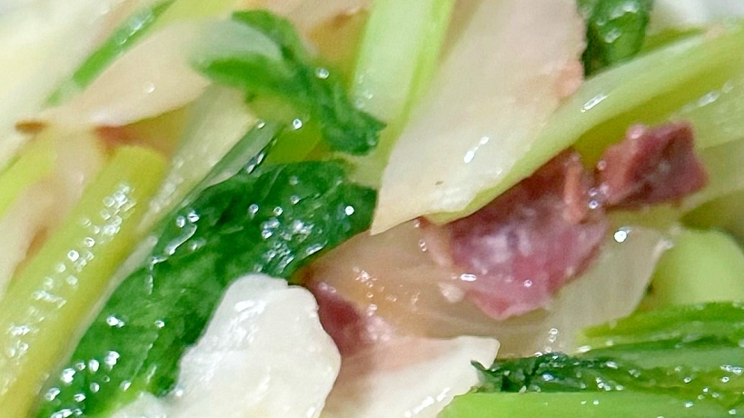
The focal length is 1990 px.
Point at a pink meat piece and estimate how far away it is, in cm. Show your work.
Position in the image: (559, 220)
Endpoints: (446, 285), (693, 140)
Apparent size = √((693 − 446)² + (285 − 140)²) = 286 px
Real size ≈ 2.8 cm
Depth = focal length × real size / apparent size = 1990 × 2.8 / 286 = 19.5 cm
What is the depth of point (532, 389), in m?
0.182
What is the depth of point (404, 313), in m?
0.200
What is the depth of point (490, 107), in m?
0.196
